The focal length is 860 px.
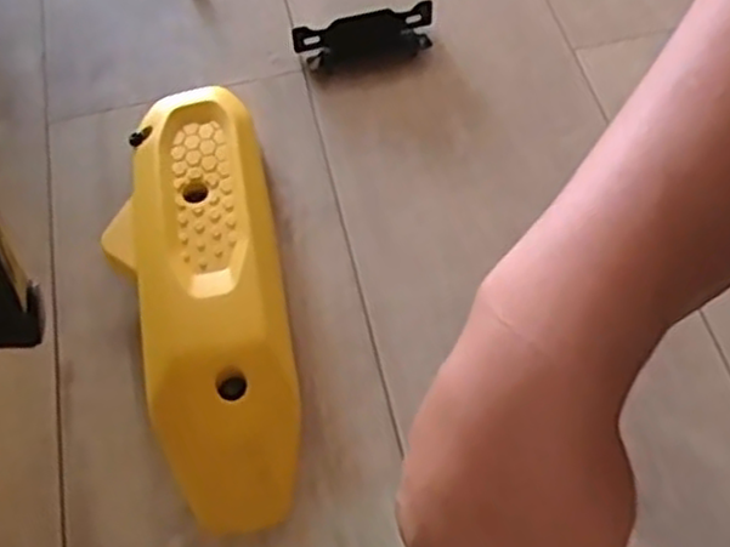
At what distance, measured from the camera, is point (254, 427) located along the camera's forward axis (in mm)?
491

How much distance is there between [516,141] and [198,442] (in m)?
0.308

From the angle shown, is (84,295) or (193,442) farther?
(84,295)

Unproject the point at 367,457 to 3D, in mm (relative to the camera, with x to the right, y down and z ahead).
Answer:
(1, 106, 505)

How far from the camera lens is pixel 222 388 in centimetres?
49.0

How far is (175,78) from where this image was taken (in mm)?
650

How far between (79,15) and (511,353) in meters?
0.561

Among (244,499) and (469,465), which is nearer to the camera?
(469,465)

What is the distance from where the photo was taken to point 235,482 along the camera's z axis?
0.485 meters

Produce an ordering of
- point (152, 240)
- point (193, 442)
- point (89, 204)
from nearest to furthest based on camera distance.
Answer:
1. point (193, 442)
2. point (152, 240)
3. point (89, 204)

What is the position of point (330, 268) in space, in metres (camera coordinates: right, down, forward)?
(-0.023, -0.003, 0.566)

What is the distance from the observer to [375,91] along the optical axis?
64.6cm

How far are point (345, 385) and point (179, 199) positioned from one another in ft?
0.530

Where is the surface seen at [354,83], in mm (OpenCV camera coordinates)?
(-8, -144, 648)

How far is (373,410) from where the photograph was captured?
0.518 metres

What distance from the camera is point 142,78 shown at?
653 mm

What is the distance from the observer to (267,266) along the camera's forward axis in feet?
1.715

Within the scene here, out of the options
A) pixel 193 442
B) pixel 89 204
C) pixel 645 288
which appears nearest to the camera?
pixel 645 288

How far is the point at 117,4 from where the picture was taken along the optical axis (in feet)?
2.278

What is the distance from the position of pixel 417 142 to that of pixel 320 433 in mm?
227

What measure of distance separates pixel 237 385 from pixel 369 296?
109 mm

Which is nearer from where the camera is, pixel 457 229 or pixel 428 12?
pixel 457 229

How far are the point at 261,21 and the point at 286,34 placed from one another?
0.094 ft
